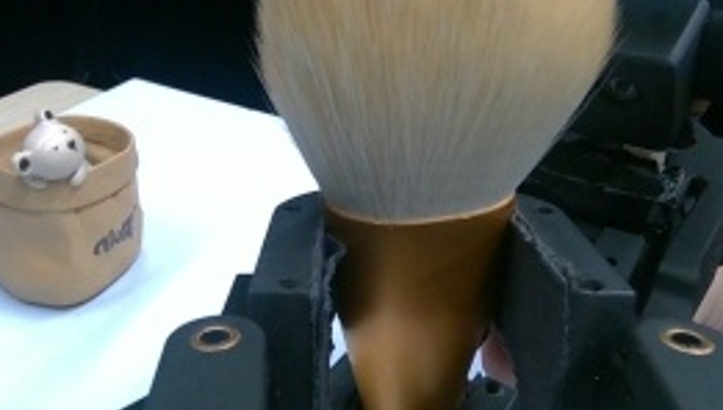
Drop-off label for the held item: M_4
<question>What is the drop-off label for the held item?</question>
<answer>The drop-off label for the held item is M_4.</answer>
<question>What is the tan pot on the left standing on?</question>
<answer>A plain white surface</answer>
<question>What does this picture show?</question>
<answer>A black gripper holds a large soft brush upright by its copper-coloured base, with a small tan pot decorated with a white bear figure off to the left.</answer>
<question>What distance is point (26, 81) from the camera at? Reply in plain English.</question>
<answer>1449 mm.</answer>
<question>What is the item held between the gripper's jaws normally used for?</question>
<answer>Applying makeup powder</answer>
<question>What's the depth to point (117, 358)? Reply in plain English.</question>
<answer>Maybe 298 mm.</answer>
